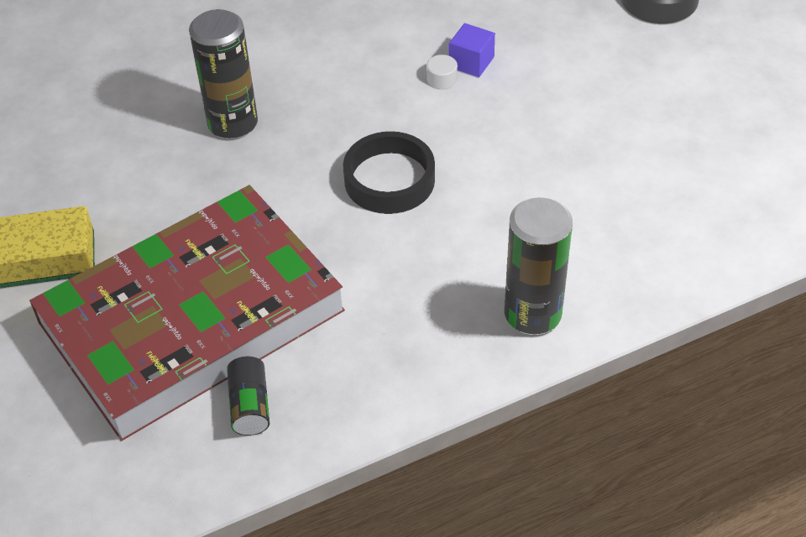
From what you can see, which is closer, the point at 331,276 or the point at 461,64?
the point at 331,276

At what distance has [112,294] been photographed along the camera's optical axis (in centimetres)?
117.0

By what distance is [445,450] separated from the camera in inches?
76.38

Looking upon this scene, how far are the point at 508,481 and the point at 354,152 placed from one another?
30.49 inches

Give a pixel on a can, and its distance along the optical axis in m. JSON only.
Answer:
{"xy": [224, 73], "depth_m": 1.269}

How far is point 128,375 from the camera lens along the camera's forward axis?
3.648 feet

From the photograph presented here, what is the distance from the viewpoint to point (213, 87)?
50.55 inches

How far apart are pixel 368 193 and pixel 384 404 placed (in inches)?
9.12

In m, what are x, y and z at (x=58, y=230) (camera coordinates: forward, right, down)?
(1.219, -0.325, -0.036)

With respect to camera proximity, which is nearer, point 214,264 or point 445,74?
point 214,264

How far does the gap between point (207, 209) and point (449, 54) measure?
332mm

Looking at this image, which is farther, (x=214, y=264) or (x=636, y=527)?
(x=636, y=527)

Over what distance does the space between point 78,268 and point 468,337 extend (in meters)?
0.37

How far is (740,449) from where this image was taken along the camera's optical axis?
1.93m

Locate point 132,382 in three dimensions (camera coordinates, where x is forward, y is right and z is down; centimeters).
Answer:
(110.7, -23.2, 9.8)

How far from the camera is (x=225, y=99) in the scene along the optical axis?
129.5cm

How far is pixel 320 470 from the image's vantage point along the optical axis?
1088mm

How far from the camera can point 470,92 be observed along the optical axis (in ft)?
4.52
